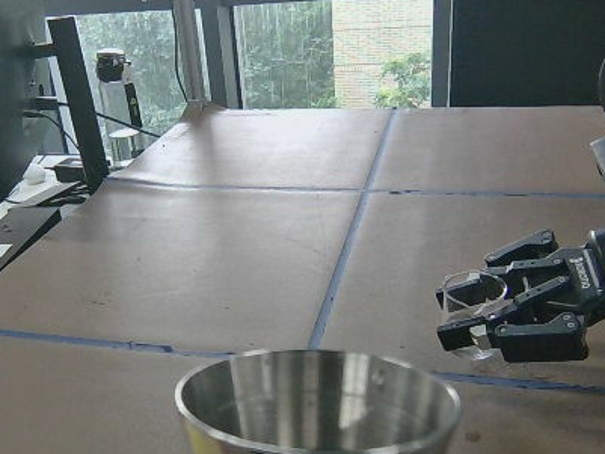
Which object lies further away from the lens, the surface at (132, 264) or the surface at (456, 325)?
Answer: The surface at (132, 264)
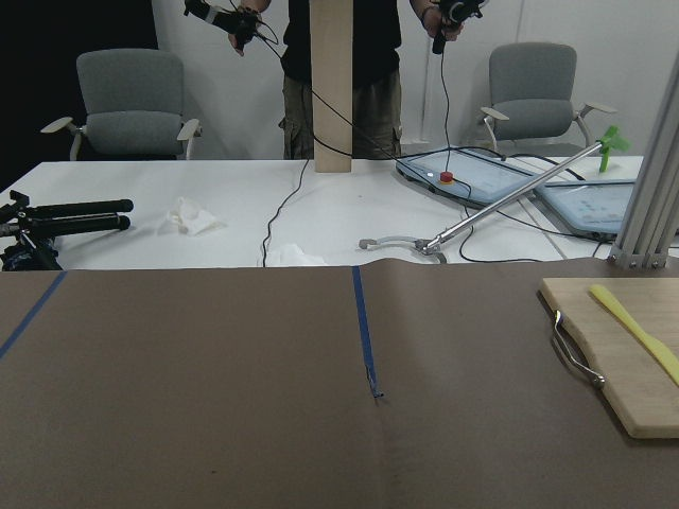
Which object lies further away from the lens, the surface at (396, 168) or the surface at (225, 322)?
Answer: The surface at (396, 168)
